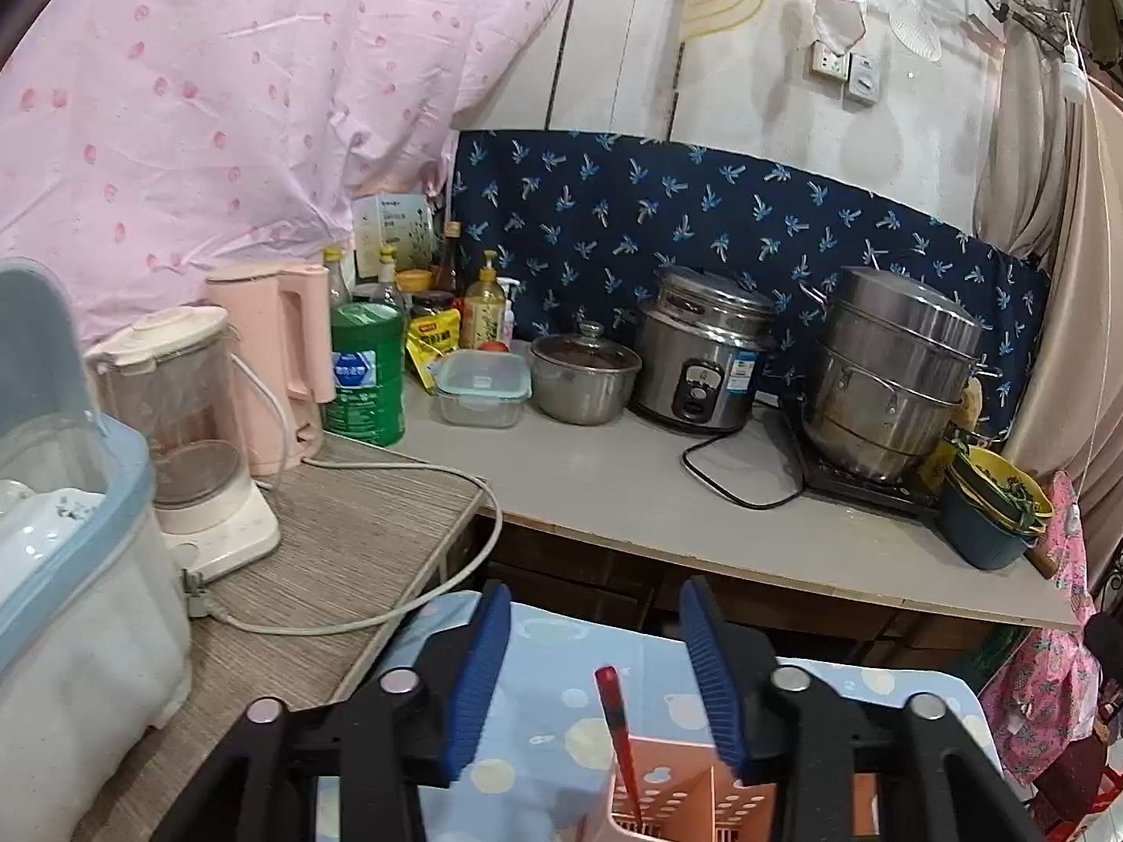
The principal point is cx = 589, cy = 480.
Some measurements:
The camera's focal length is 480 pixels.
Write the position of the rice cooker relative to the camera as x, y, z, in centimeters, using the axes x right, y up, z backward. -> (17.2, 19.8, -73.2)
